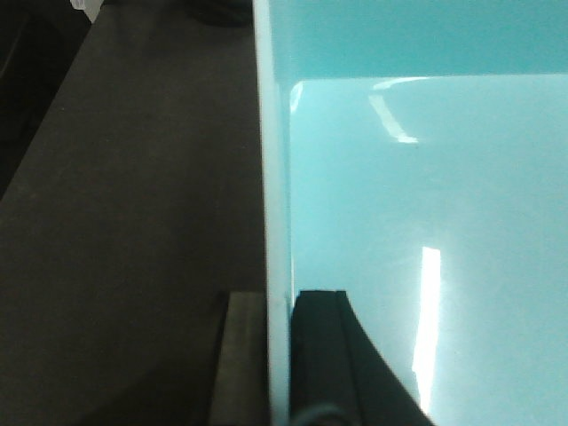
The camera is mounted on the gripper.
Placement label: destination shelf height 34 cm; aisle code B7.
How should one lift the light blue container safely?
It should be held firmly on opposite sides and kept level while it is lifted.
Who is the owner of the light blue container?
The photo does not show who owns the container, so I cannot tell.
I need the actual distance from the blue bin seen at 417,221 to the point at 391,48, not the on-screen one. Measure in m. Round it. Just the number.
0.08
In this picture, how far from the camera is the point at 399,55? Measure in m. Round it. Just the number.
0.21
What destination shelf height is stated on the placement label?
34 cm
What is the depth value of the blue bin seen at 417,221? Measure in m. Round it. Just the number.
0.21
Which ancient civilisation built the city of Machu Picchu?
Machu Picchu was built by the Inca civilisation.
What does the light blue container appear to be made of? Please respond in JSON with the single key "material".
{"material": "plastic"}
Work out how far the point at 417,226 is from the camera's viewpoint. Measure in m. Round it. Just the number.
0.21
